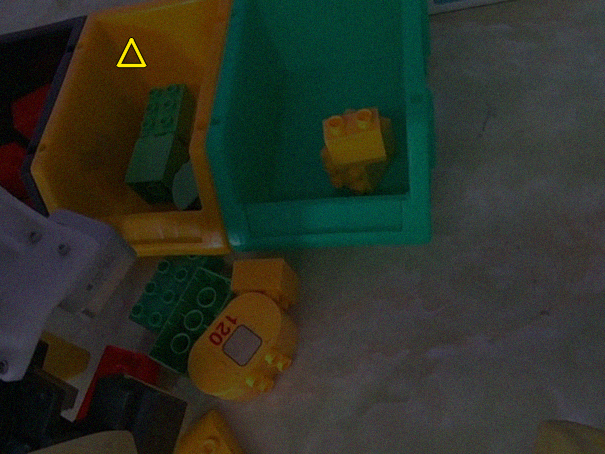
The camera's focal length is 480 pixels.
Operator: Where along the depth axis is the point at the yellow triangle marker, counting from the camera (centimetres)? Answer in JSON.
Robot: {"answer_cm": 37.1}
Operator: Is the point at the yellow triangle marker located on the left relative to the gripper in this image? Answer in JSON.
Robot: {"answer": true}
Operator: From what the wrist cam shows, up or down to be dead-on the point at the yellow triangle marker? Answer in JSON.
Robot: {"answer": "up"}
